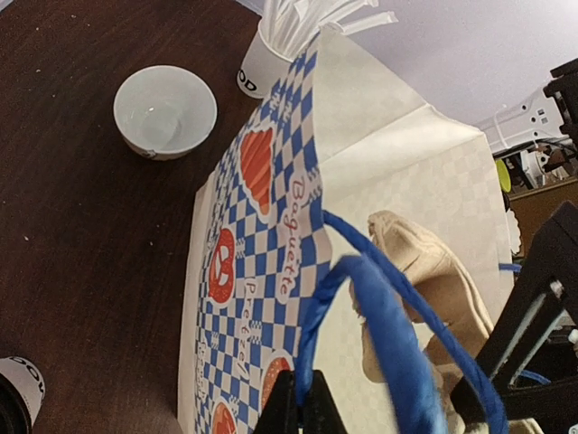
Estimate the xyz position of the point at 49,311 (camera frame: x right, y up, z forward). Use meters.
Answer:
(-0.265, -0.092, 0.242)

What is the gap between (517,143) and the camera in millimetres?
298

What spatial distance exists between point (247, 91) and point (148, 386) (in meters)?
0.412

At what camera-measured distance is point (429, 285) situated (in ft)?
0.519

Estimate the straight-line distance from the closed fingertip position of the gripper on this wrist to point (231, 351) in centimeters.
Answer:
8.9

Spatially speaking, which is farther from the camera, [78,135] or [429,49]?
[429,49]

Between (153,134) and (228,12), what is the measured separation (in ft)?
0.972

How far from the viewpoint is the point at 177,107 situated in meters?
0.340

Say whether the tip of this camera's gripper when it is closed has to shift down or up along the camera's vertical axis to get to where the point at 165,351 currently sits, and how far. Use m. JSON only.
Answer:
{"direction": "down", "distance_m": 0.088}

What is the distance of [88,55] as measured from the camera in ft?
1.005

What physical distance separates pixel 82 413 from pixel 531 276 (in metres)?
0.397

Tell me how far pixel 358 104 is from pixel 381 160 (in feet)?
0.246

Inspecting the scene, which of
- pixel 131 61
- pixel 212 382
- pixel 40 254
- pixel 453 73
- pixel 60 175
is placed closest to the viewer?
pixel 212 382

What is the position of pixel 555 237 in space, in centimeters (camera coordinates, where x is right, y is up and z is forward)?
(8.2, -0.4, 7.2)

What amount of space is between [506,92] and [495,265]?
1.852ft

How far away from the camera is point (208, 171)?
37.0 centimetres

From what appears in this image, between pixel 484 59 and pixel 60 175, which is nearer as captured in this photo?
pixel 60 175

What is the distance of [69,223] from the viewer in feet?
0.891

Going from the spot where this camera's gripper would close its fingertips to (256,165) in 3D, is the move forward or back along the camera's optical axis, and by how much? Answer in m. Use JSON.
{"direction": "forward", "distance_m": 0.082}

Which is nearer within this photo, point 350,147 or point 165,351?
point 350,147

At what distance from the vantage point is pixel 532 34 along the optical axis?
0.372 metres

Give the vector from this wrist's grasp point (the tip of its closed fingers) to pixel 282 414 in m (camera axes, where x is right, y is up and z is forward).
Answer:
(-0.005, 0.006, -0.027)

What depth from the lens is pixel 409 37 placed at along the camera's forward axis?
1.616 ft

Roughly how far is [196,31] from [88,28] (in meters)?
0.174

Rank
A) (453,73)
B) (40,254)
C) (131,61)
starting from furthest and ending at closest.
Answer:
(453,73)
(131,61)
(40,254)

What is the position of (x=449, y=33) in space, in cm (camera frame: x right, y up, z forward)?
(29.1, 36.8, 45.0)

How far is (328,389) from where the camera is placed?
0.255 feet
